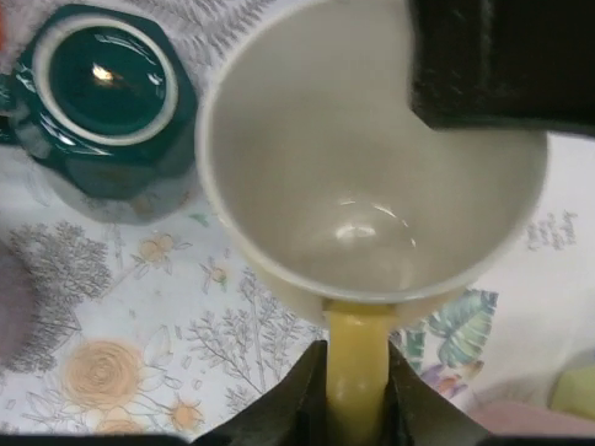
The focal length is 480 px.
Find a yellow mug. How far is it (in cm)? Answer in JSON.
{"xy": [365, 213], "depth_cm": 18.1}
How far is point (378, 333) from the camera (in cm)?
11.2
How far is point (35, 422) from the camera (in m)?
0.265
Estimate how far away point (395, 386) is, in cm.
10.4
